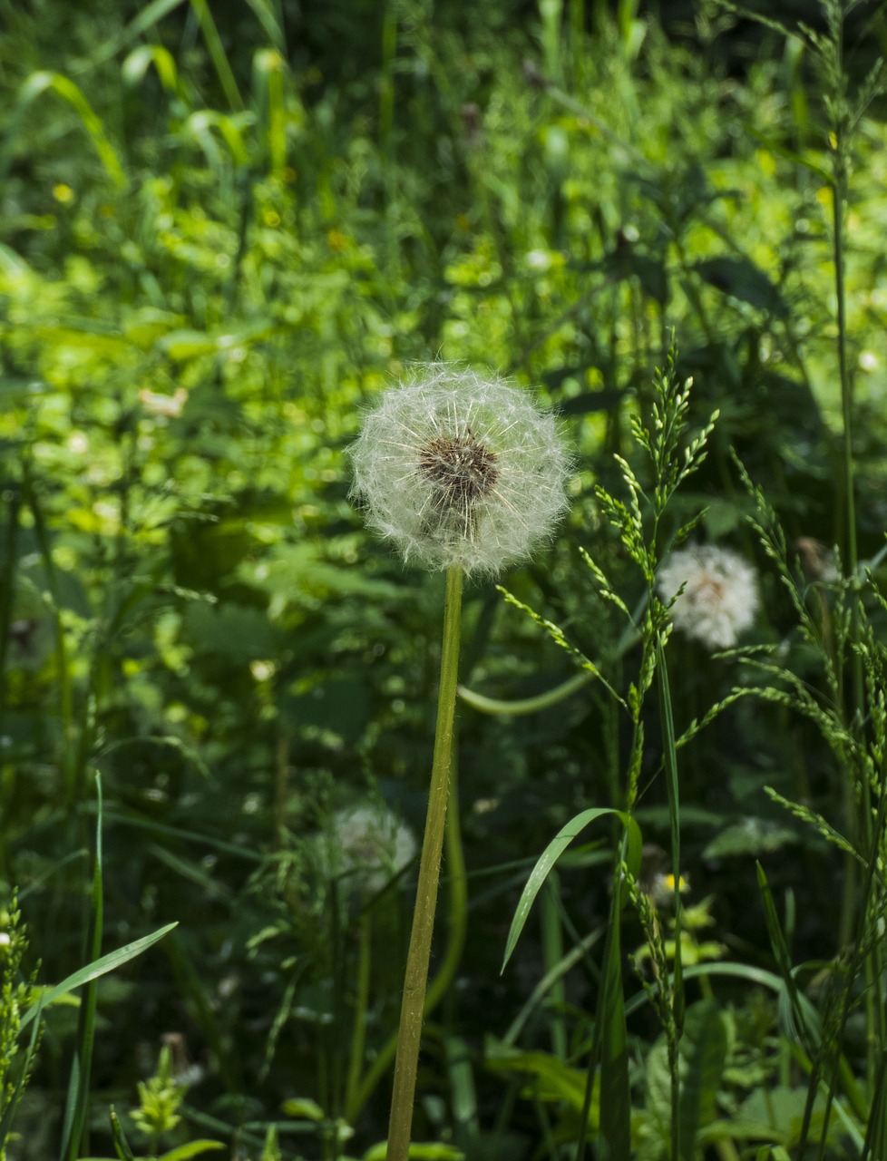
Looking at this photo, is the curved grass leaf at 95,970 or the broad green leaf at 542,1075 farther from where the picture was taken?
the broad green leaf
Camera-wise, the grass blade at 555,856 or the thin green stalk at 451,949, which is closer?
the grass blade
